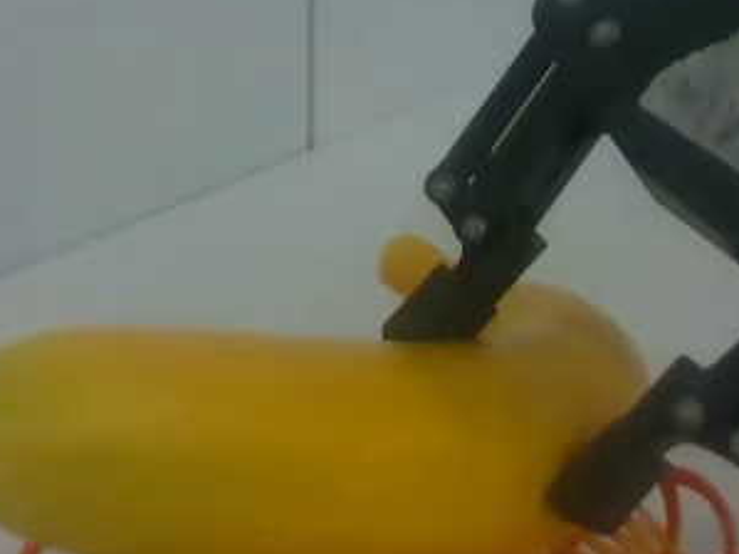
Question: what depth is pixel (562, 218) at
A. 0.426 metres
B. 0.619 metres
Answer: B.

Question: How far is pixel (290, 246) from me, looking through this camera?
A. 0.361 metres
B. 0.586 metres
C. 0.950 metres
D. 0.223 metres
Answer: B.

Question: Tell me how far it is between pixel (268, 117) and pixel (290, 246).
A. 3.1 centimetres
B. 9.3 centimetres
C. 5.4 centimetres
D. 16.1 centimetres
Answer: B.

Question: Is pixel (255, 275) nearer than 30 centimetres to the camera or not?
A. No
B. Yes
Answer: A.

